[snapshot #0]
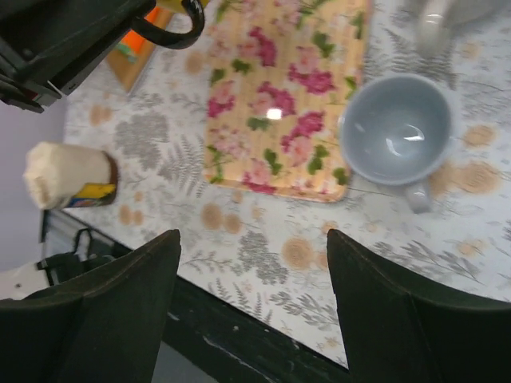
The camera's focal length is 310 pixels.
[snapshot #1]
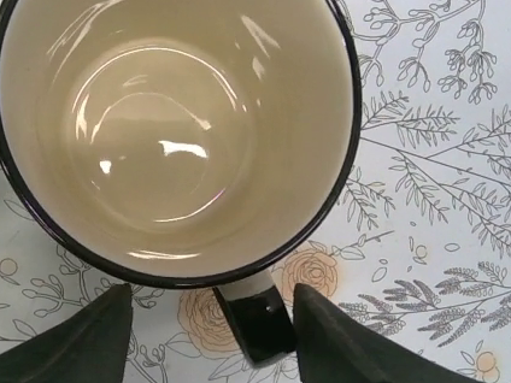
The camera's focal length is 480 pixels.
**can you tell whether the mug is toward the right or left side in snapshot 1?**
Left

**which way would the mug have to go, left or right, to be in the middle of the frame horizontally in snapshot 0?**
Left

